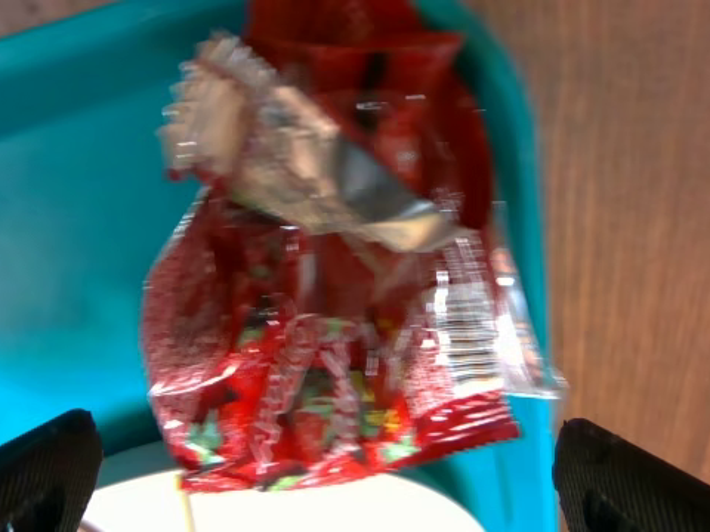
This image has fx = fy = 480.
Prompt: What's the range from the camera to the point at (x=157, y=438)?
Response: Approx. 13.5 cm.

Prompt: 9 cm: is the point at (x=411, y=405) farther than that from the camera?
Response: Yes.

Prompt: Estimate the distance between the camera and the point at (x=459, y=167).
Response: Approx. 9.4 cm.

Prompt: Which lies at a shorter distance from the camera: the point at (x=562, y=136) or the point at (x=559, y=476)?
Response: The point at (x=559, y=476).

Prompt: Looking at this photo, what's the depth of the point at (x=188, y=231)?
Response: Approx. 10.4 cm.

